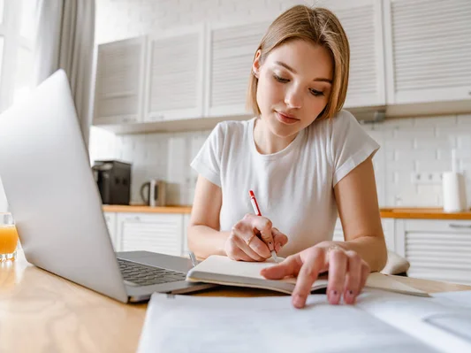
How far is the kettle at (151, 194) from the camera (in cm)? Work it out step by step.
Opposite edges: (139, 192), (166, 192)
Actual size ~ 22.4 cm
Size in pixels = 166 - 139 = 27 px
Focal length ~ 370 px
Distance = focal length * actual size / size in pixels = 370 * 22.4 / 27 = 307.0 cm
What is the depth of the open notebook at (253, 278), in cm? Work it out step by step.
Opposite edges: (192, 268), (428, 294)
Actual size ~ 33.8 cm
Size in pixels = sqrt((428 - 192)**2 + (294 - 268)**2) = 237 px
Distance = focal length * actual size / size in pixels = 370 * 33.8 / 237 = 52.8 cm
